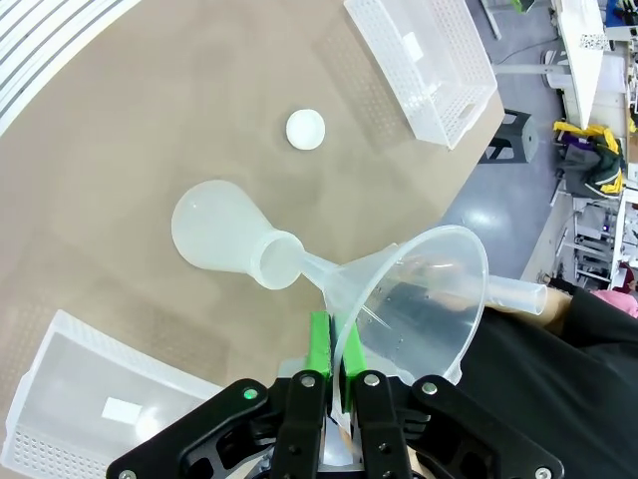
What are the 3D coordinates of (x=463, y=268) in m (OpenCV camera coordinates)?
(0.068, 0.011, 0.164)

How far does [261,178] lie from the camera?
44.2 centimetres

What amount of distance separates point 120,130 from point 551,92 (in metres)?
3.999

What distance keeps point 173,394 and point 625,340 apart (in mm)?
719

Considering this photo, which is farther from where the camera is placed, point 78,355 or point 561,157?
point 561,157

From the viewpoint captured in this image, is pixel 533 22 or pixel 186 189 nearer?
pixel 186 189

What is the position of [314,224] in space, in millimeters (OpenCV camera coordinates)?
(-9, -30, 507)

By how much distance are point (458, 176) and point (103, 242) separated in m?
0.637

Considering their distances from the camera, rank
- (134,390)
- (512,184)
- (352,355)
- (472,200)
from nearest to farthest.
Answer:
(352,355)
(134,390)
(472,200)
(512,184)

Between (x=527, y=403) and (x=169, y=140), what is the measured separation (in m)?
0.603

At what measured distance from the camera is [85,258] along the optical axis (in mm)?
334

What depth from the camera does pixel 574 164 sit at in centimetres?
306.5

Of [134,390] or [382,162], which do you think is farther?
[382,162]

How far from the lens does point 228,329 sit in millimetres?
464

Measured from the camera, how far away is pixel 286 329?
52.2 centimetres

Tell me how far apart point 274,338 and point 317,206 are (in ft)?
0.662

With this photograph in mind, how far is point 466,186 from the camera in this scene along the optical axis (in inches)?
90.22

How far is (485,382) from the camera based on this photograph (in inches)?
19.90

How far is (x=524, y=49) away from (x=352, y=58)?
2.890 metres

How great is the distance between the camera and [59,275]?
31.9 centimetres

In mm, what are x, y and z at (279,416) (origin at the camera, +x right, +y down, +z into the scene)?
(-12, 49, 94)

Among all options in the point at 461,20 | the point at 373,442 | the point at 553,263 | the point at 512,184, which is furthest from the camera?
the point at 553,263

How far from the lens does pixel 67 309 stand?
13.02 inches
